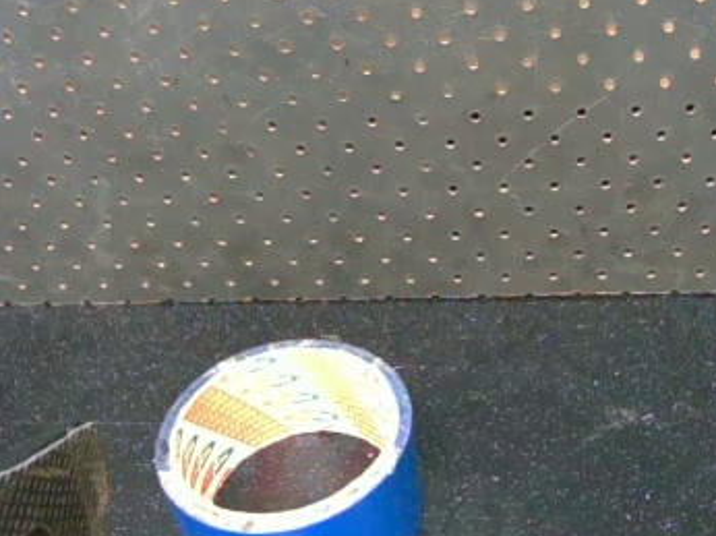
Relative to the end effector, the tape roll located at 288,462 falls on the left.
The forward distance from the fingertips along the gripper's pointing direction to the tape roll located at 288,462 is 130 mm.
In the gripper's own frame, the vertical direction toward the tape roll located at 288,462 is down.
